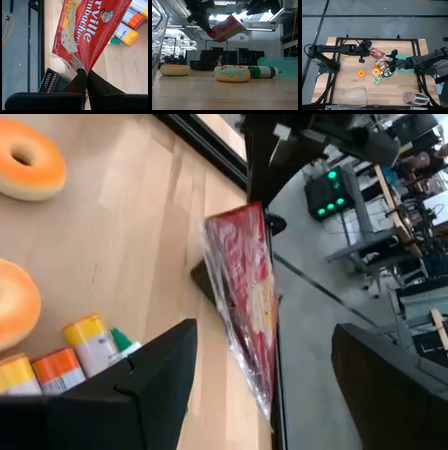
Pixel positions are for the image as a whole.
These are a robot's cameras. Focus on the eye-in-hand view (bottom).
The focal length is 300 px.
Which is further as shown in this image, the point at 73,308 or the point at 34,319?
the point at 73,308

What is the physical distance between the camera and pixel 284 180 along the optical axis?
0.851 ft

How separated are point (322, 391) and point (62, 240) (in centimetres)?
237.2

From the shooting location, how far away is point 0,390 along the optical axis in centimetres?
22.8

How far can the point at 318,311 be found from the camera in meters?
2.73

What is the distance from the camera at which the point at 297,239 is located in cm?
291.5

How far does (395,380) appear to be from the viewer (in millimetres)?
67

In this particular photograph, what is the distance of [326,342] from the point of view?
2.63m

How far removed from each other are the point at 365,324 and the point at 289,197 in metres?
1.73

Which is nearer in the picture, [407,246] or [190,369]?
[190,369]

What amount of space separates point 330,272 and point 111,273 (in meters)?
3.17

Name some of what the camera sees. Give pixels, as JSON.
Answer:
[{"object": "dangling bag", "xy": [249, 315]}]

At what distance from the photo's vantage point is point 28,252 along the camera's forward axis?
305 millimetres

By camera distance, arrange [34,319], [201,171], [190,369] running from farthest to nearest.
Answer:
[201,171] > [34,319] > [190,369]

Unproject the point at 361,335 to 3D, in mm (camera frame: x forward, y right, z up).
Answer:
(88, 41, -16)

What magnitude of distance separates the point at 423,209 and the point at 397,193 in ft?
1.18

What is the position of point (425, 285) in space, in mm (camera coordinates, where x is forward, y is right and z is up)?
(3518, 2434, -39)

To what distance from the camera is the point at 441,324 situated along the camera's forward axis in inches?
105.55
